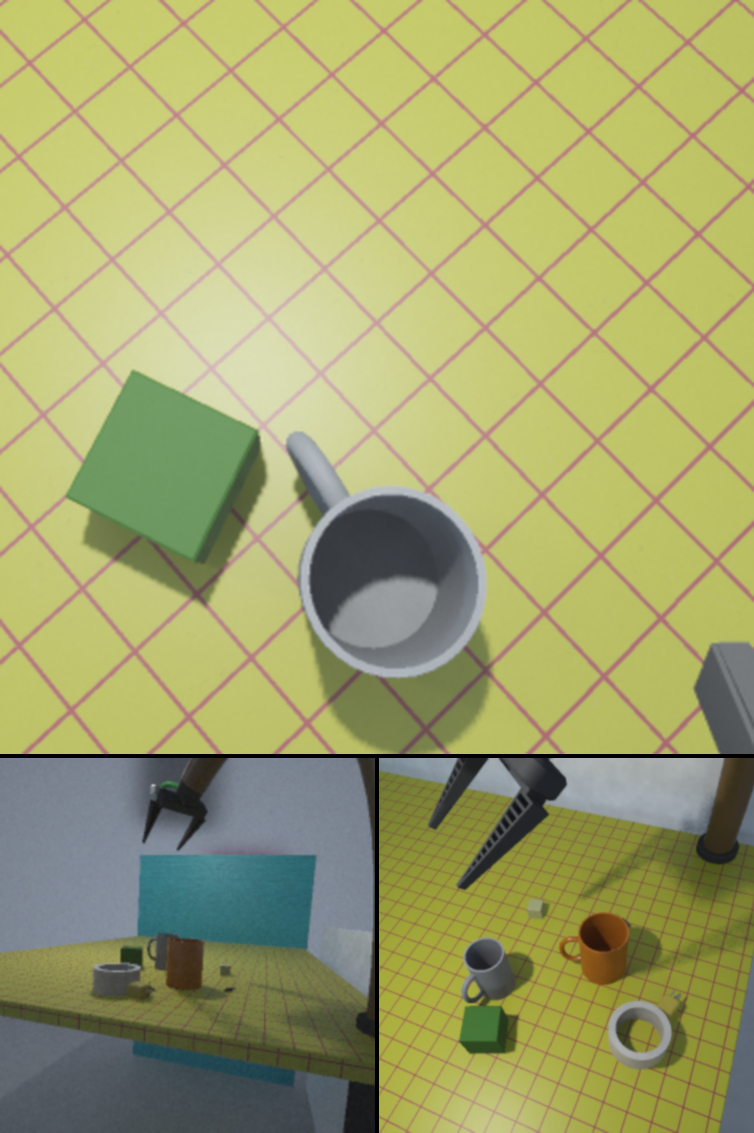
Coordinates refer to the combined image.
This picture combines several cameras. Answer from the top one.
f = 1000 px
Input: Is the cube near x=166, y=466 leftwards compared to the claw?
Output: Yes.
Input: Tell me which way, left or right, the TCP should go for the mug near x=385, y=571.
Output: right
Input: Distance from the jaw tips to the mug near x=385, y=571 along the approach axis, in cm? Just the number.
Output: 22.8
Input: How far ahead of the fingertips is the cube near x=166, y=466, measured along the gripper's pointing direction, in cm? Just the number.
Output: 22.8
